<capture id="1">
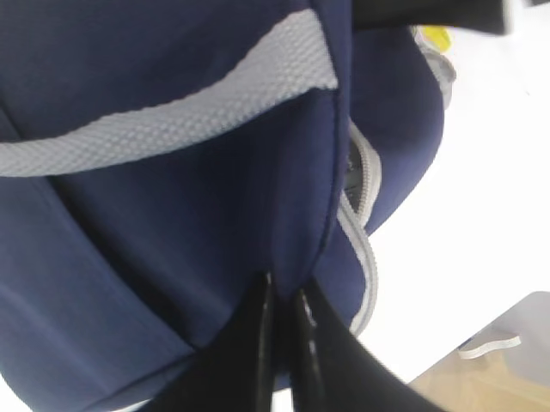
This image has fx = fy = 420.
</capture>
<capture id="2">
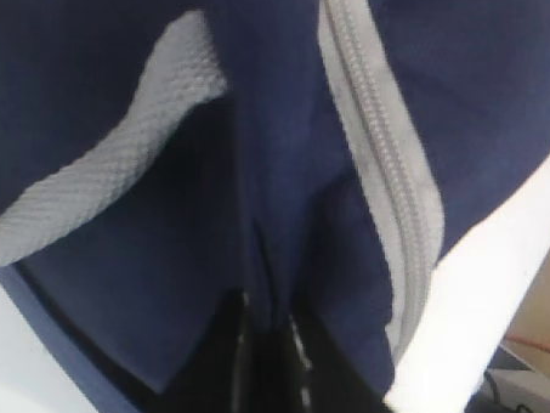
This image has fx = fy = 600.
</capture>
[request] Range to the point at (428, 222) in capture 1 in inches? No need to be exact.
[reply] Around 15 inches
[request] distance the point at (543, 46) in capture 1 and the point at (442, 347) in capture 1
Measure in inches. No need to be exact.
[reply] Around 13 inches
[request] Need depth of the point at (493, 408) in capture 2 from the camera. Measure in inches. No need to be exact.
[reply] Around 36 inches
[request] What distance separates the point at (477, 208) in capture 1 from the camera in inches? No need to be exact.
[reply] Around 16 inches
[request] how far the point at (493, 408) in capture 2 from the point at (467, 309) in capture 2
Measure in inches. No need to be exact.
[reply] Around 25 inches
